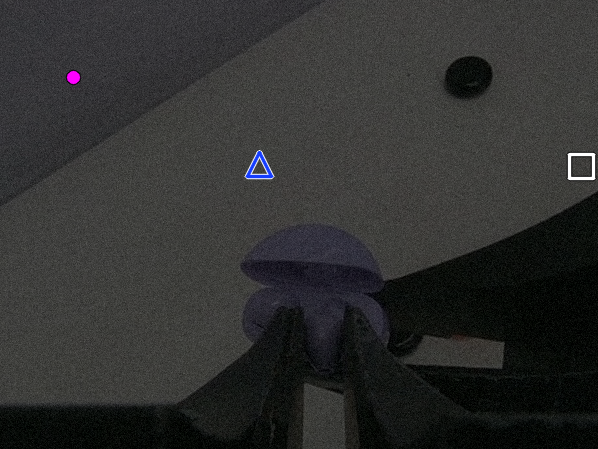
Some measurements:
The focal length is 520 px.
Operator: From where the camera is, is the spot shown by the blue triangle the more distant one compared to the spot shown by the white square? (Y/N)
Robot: Y
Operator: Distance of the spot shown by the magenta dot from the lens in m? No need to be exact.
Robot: 0.62
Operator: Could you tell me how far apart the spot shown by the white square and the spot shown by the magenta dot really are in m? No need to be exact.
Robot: 0.56
